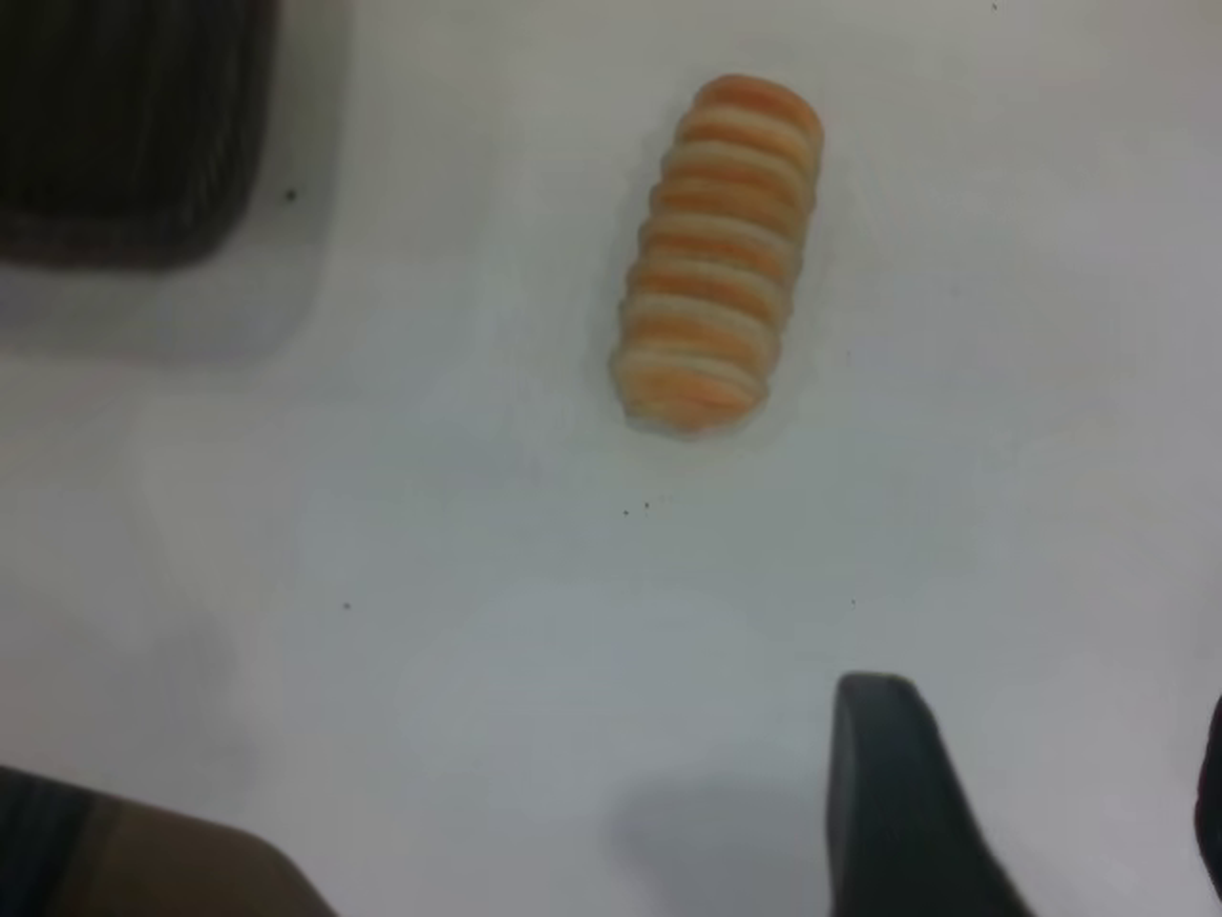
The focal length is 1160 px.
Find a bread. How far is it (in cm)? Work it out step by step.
Pixel: (716, 279)
Opposite edges: (678, 430), (756, 79)
Size in pixels = √((756 − 678)² + (430 − 79)²) = 360 px
Real size ≈ 14.2 cm
Distance from the camera = focal length × real size ÷ size in pixels = 1160 × 14.2 ÷ 360 = 45.8 cm
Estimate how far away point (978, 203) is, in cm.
48.7
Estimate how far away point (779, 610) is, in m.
0.44
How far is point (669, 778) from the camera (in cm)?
42.3
